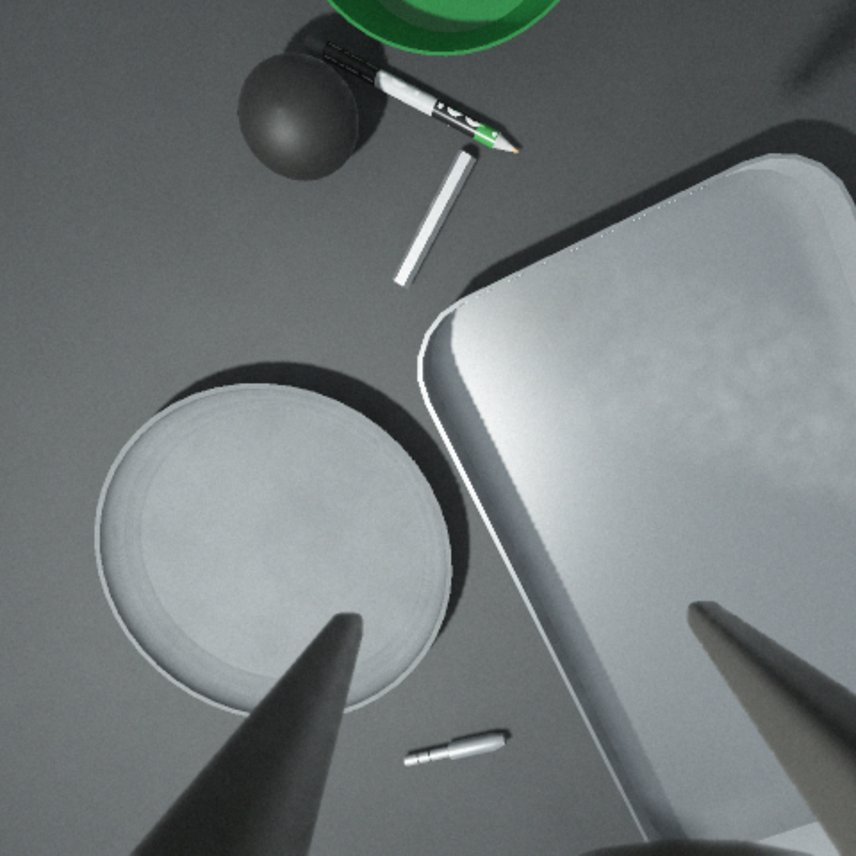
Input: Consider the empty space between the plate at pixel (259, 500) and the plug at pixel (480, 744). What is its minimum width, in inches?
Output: 2
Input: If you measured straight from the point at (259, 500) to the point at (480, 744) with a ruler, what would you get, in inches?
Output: 8
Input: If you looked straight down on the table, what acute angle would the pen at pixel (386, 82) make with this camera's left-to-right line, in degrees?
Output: 26
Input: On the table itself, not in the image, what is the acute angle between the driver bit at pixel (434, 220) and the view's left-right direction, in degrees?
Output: 62
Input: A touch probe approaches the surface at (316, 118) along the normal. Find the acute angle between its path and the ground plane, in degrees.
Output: 55
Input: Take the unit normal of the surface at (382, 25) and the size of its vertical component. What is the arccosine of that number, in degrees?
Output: 59
